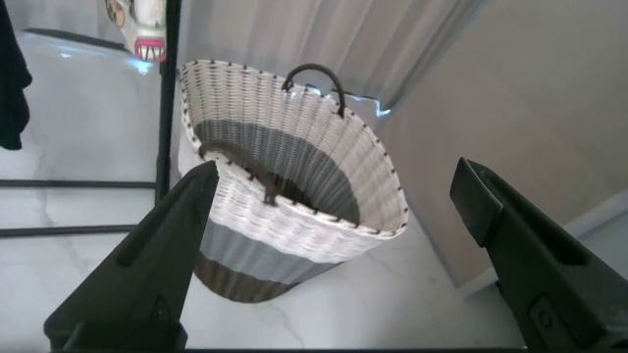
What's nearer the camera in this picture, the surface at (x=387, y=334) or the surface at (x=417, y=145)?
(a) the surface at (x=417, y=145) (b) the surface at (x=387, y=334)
b
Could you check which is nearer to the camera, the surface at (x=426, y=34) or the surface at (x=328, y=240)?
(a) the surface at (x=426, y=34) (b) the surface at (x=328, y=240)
b
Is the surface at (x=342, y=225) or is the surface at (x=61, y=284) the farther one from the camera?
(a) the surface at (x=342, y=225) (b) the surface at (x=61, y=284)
b
